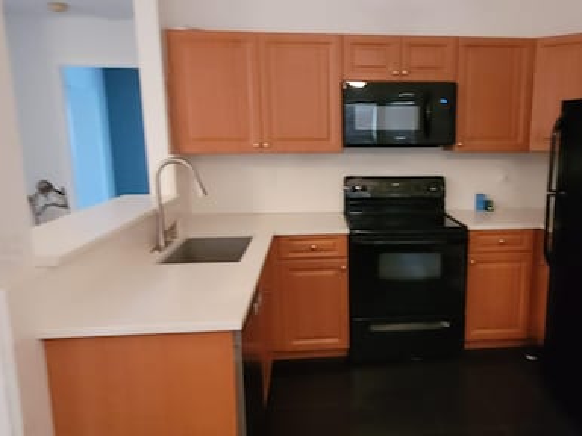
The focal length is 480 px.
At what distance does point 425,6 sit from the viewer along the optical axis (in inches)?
126

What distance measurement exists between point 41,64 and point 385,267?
143 inches

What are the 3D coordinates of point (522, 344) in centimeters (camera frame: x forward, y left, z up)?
(305, -155, -85)

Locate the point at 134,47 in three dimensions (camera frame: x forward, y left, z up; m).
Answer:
(4.63, 1.39, 1.54)

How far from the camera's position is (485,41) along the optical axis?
297 centimetres

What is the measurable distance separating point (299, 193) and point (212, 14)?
1.31 metres

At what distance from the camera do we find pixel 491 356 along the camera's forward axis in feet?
9.74

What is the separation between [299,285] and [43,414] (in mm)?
1604

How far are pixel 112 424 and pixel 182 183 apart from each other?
2.01 metres

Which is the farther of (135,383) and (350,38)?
(350,38)

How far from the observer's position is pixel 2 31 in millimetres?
1463

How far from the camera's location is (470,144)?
10.1ft

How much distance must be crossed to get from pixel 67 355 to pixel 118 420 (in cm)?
27

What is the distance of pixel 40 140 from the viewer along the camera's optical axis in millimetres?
4822

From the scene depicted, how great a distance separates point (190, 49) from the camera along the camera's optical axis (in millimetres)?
3067

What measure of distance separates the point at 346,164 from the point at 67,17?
287 centimetres

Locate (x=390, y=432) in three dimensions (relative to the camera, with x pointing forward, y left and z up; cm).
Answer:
(231, -49, -105)

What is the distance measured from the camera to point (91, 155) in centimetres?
583

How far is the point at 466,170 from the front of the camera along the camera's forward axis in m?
3.43

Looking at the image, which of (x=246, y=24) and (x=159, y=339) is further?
(x=246, y=24)

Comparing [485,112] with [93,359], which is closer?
[93,359]
